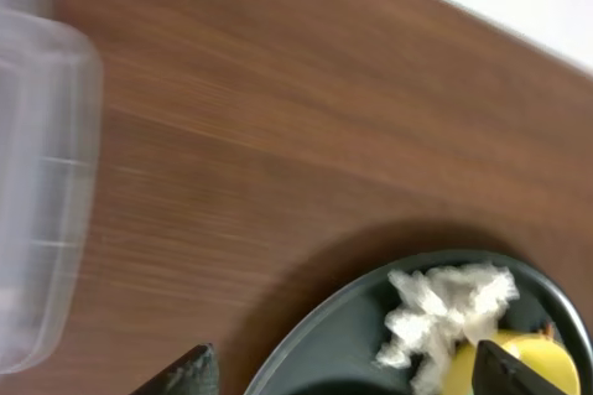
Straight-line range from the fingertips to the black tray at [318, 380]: 21.6 cm.
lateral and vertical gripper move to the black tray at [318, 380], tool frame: 2.2 cm to the left, 16.1 cm down.
